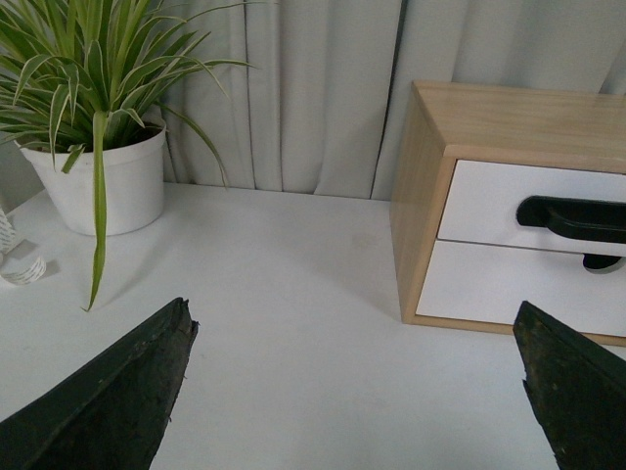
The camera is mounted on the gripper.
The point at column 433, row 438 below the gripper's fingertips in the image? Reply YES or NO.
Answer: YES
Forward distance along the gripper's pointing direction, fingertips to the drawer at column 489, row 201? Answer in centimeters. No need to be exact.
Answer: 23cm
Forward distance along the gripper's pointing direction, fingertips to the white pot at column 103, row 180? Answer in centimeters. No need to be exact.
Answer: 31cm
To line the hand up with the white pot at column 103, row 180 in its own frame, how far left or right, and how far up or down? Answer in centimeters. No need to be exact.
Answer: Left: 23cm and down: 8cm
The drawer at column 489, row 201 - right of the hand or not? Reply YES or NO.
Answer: YES
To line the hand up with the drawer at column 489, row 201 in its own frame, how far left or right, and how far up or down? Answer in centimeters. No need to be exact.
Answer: Right: 15cm and down: 7cm
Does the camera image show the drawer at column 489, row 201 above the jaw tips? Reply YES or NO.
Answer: YES
